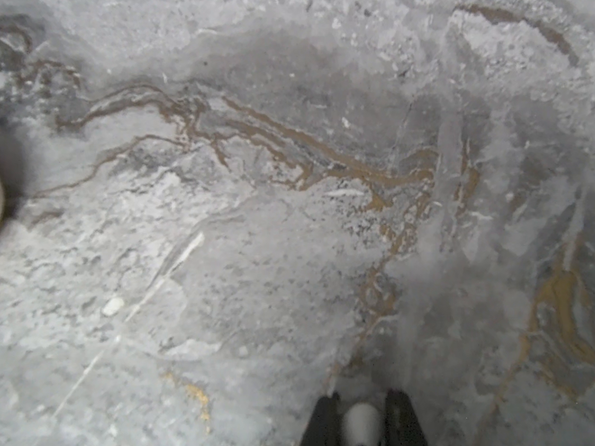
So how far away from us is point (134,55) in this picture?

Approximately 12.8 cm.

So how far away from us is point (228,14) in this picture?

Approximately 12.3 cm.

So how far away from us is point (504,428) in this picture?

Approximately 9.2 cm.

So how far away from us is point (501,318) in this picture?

Approximately 9.5 cm.

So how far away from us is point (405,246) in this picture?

Approximately 10.3 cm.

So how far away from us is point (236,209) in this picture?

Approximately 11.5 cm.

